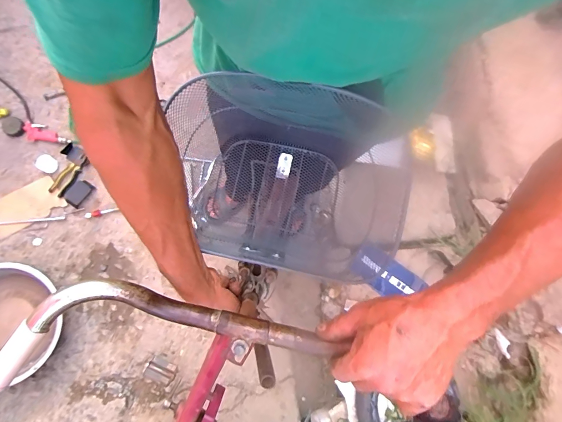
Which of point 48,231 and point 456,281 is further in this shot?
point 48,231

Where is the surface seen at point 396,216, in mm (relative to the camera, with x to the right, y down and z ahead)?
(478, 24, 1494)

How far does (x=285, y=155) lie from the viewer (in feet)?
2.24

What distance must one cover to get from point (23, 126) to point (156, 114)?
1.33 m

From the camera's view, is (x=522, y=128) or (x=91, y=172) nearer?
(x=91, y=172)

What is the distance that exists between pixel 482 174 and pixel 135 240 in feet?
4.62

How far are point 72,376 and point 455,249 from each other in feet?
4.99

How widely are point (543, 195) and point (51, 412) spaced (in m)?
1.47

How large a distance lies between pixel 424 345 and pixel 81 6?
0.38 meters

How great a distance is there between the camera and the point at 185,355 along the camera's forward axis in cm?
122.1

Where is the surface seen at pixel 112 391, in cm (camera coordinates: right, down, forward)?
(-58.5, 62.6, 116.5)

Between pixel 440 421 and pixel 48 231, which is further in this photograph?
pixel 48 231

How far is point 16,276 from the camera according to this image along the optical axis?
46.02 inches

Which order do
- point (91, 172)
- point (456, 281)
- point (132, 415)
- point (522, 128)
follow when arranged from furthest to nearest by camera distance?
point (522, 128) > point (91, 172) > point (132, 415) > point (456, 281)

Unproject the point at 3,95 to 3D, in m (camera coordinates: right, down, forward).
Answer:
(-1.122, -0.466, 1.322)

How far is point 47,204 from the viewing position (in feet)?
4.12

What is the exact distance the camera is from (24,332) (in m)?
0.34

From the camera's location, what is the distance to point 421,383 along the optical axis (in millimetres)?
328

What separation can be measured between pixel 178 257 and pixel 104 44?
233 mm

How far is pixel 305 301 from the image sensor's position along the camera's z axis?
1320 mm

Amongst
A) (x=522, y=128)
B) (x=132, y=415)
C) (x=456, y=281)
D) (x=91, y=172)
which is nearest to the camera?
(x=456, y=281)

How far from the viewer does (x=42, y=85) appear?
133.7 cm

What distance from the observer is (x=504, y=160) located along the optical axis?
1444mm
